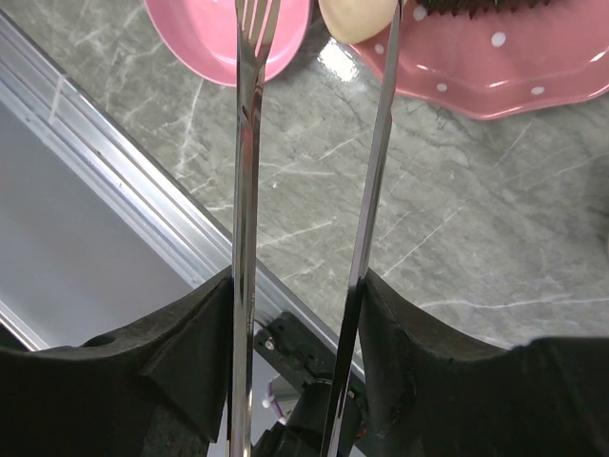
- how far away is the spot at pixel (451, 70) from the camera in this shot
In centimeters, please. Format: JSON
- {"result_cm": 20.9}
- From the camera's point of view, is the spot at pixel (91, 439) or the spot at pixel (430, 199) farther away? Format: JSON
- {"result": "spot at pixel (430, 199)"}
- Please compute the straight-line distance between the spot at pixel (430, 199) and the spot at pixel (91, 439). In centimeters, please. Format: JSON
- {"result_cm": 23.7}
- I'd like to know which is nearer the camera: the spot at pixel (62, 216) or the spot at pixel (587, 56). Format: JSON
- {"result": "spot at pixel (587, 56)"}
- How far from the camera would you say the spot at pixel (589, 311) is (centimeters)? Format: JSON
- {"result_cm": 24.5}
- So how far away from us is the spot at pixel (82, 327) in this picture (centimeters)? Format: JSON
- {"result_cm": 55.4}
